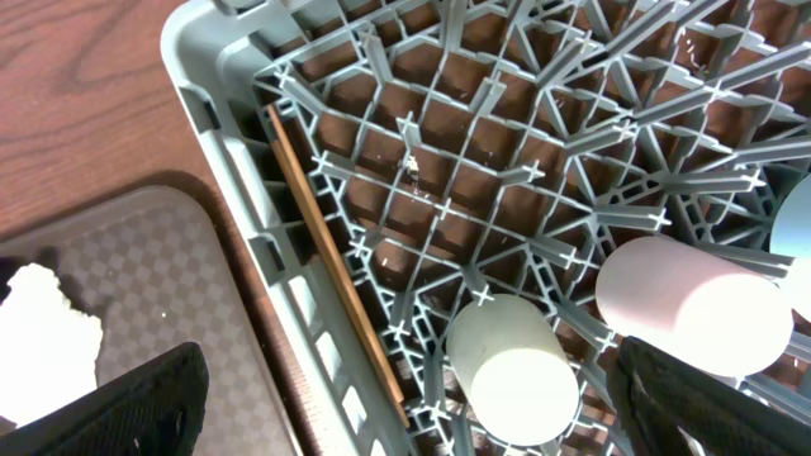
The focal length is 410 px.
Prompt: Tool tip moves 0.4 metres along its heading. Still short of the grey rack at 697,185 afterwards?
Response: Nope

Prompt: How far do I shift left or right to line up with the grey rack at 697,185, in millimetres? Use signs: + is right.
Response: +195

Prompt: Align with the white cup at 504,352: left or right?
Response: right

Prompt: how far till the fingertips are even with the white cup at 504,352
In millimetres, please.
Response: 101

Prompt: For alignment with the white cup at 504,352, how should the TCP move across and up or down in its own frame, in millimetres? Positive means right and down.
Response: (+55, +83)

